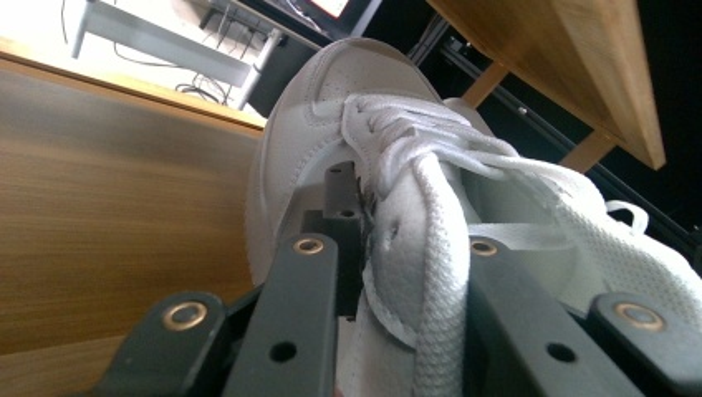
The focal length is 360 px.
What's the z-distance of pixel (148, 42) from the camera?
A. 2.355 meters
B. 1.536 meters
B.

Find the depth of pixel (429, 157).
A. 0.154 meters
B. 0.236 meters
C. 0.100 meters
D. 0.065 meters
C.

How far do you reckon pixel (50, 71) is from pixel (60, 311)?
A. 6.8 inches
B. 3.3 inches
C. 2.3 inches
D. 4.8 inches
A.

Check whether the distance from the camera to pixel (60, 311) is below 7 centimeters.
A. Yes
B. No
B.

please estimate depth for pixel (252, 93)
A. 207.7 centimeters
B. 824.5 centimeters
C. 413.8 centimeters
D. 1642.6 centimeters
A.

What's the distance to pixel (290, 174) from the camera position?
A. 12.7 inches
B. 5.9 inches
B.

